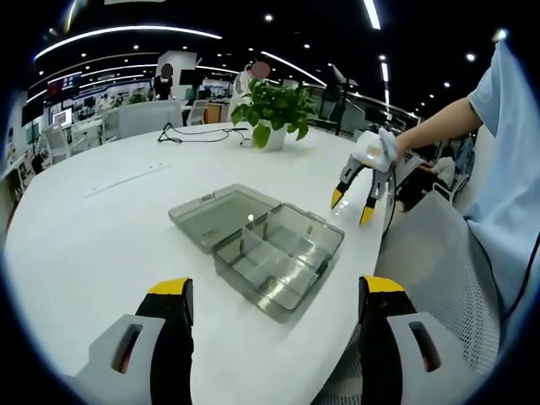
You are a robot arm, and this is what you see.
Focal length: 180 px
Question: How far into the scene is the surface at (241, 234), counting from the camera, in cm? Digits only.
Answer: 23.9

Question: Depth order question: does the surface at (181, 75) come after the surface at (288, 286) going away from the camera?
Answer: Yes

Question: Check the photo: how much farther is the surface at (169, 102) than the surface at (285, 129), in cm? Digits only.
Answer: 18.6

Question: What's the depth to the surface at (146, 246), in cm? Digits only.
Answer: 21.7

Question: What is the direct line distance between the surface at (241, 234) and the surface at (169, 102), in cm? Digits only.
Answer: 119.1

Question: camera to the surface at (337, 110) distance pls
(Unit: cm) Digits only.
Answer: 184.4

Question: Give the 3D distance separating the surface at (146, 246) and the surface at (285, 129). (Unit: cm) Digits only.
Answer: 68.5

